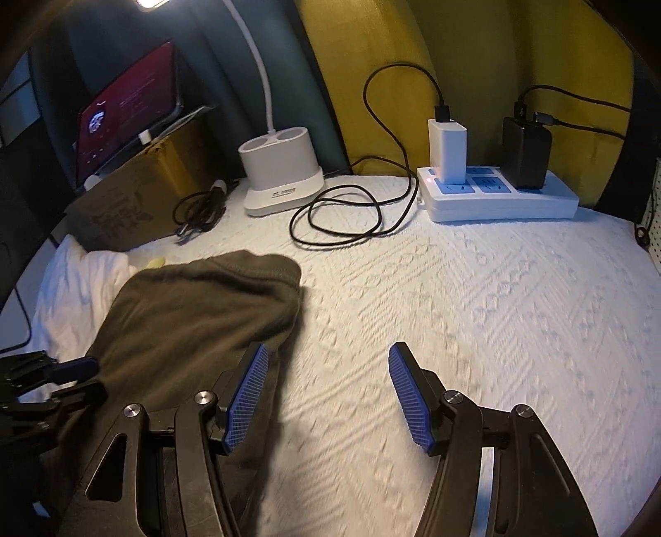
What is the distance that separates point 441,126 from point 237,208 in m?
0.26

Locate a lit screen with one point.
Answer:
(127, 108)

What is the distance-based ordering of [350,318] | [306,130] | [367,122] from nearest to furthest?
[350,318] < [367,122] < [306,130]

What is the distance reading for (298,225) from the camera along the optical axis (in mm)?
252

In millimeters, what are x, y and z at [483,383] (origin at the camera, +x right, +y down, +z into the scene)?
(89, 57, 118)

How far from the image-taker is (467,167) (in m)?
0.22

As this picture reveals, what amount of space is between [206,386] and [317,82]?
309 mm

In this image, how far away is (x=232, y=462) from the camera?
0.10 m

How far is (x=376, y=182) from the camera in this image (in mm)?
281

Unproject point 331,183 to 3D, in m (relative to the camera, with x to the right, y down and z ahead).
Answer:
(0.004, -0.121, 0.295)

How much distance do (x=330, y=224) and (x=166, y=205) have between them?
0.718ft

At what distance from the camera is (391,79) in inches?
7.10

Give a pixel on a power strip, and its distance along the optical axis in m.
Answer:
(495,198), 0.183 m

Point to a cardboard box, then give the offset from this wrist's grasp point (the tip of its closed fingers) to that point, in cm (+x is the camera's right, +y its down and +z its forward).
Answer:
[136,193], offset (-25.4, -15.5, 12.3)

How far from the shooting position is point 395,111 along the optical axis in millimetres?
211

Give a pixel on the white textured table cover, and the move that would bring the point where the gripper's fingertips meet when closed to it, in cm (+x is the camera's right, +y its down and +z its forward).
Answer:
(474, 313), offset (9.6, -1.6, 1.9)

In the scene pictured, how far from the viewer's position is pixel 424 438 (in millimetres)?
65

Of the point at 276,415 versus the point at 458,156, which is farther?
the point at 458,156

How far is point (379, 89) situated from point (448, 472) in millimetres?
284

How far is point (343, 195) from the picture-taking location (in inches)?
10.68

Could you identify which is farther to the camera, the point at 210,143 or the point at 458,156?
the point at 210,143

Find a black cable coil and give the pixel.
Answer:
(342, 218)
